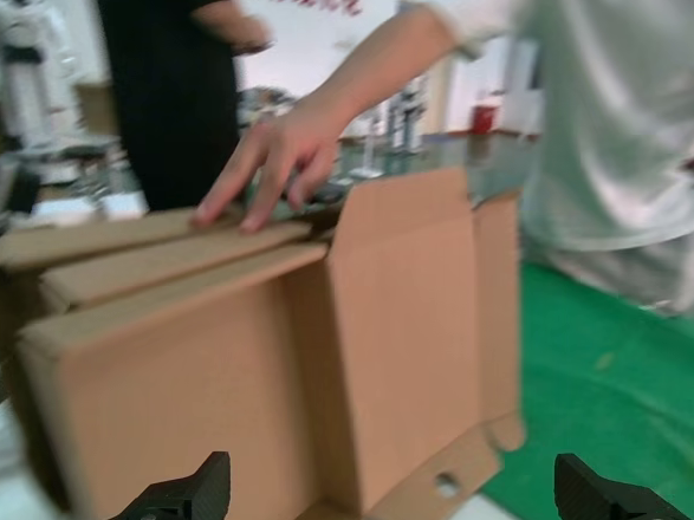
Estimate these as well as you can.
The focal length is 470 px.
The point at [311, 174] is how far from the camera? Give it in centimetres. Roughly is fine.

40 centimetres.

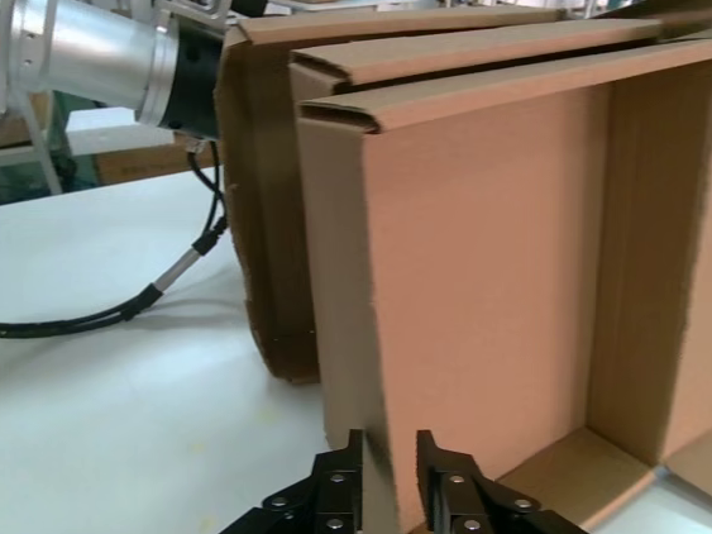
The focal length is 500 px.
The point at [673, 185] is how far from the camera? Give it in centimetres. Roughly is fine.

24 centimetres.

